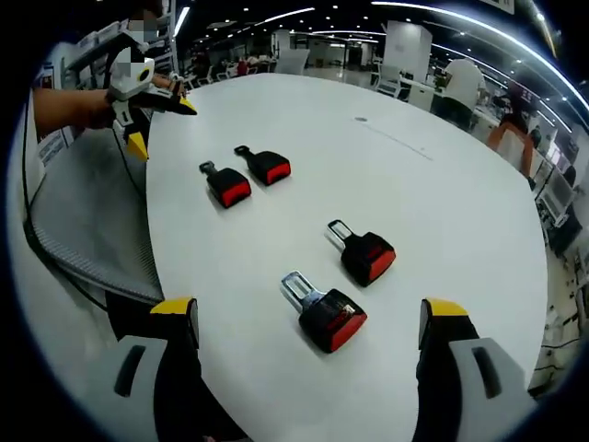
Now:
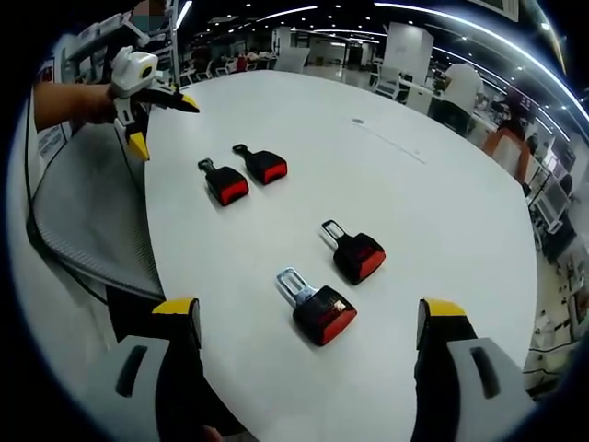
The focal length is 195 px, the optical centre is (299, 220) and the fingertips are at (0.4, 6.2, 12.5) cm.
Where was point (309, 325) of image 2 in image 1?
[316, 331]
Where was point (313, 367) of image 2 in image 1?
[320, 374]
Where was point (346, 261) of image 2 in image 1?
[355, 263]
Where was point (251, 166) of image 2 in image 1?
[253, 167]
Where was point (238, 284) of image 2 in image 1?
[242, 288]
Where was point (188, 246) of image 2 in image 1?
[189, 250]
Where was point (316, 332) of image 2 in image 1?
[324, 338]
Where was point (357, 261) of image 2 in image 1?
[366, 262]
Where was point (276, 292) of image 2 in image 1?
[281, 296]
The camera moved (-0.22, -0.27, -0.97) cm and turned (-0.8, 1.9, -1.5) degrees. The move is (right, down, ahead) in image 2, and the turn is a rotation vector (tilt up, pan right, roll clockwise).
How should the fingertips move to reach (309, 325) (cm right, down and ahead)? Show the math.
In image 1: (316, 331)
Lens distortion: too large to triangulate
Estimated depth ≈ 16.0 cm
Right of the camera ≈ 0.9 cm
Down from the camera ≈ 9.6 cm
From the fingertips = (right, down, depth) - fingertips = (0.9, 9.6, 16.0) - (0.4, 6.2, 12.5) = (0.5, 3.4, 3.5) cm
Would the fingertips close on that exact spot? no
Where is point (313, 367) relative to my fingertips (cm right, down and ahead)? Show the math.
In image 1: (320, 374)
Lens distortion: too large to triangulate
Estimated depth ≈ 14.7 cm
Right of the camera ≈ 1.3 cm
Down from the camera ≈ 14.1 cm
From the fingertips = (right, down, depth) - fingertips = (1.3, 14.1, 14.7) - (0.4, 6.2, 12.5) = (0.9, 7.9, 2.2) cm
Would the fingertips close on that exact spot? no
